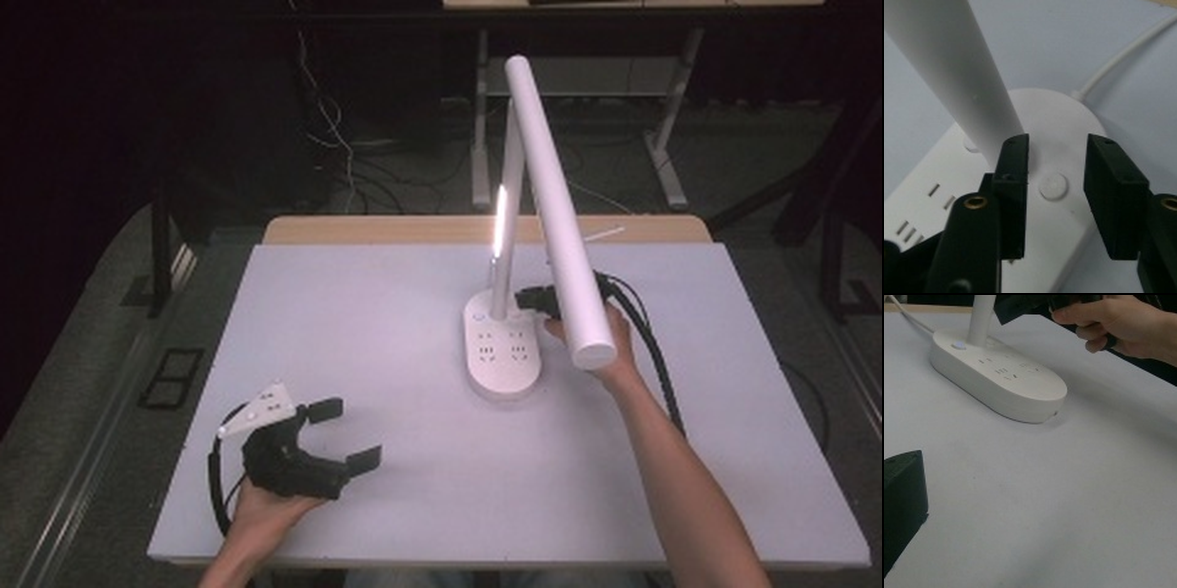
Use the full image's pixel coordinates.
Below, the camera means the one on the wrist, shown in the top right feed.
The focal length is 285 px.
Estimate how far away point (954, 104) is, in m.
0.09
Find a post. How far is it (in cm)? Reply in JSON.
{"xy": [948, 63], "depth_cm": 7.7}
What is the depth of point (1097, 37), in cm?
22.4
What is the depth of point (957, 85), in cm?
8.4
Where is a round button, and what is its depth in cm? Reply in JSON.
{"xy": [1053, 186], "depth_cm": 13.8}
